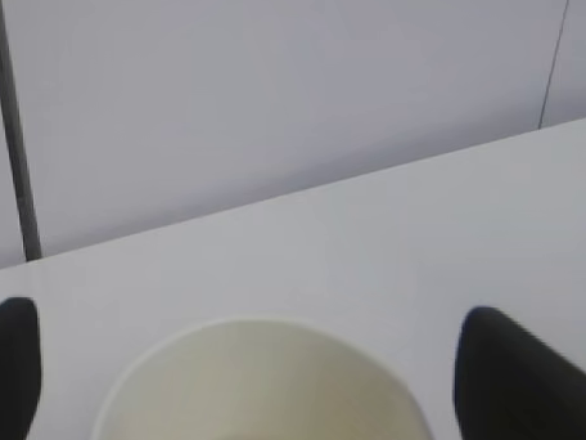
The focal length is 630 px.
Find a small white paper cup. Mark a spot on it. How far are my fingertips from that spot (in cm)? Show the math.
Where the fingertips would meet: at (257, 350), depth ≈ 12.0 cm
Small white paper cup: at (266, 416), depth ≈ 17.9 cm
Forward = object depth - fingertip depth = 17.9 - 12.0 = 5.9 cm
Right of the fingertips ≈ 0.4 cm
Down from the fingertips ≈ 3.6 cm
Total distance = √(forward² + right² + down²) = √(5.9² + 0.4² + 3.6²) = 6.9 cm
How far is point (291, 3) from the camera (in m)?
0.36
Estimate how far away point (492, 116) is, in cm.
48.4
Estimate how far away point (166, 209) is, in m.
0.38
